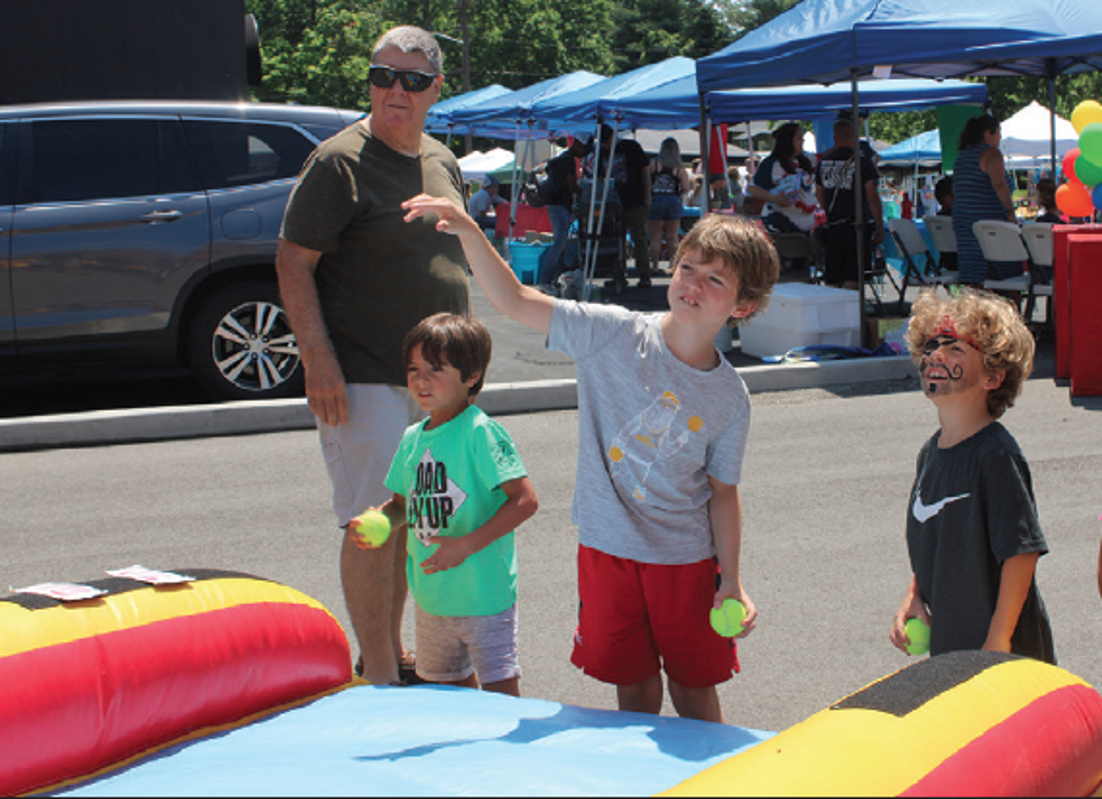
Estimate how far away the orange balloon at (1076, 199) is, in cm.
903.1
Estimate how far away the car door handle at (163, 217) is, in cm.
782.8
